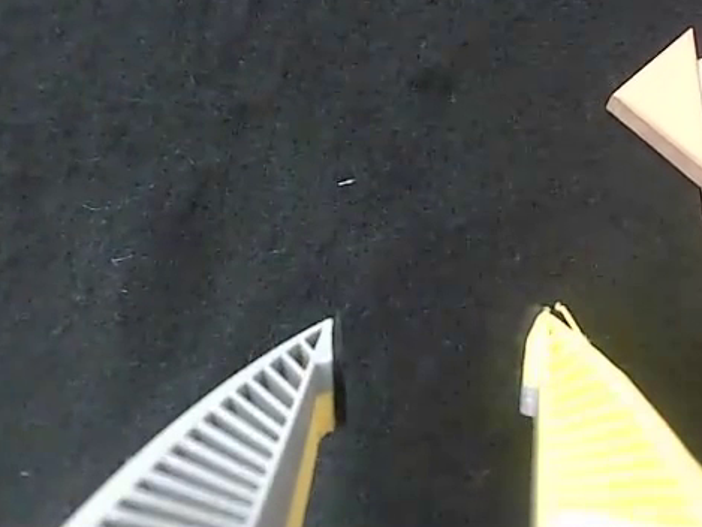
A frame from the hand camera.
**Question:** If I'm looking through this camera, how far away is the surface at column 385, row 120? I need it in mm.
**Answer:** ~193 mm

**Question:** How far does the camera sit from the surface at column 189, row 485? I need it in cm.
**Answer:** ~9.2 cm

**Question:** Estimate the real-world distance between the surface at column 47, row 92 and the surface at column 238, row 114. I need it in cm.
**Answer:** ~5.7 cm

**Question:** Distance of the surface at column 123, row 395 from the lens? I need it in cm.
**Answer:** ~17.3 cm

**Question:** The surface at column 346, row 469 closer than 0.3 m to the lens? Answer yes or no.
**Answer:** yes

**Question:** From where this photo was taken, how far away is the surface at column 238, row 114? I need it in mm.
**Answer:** ~196 mm

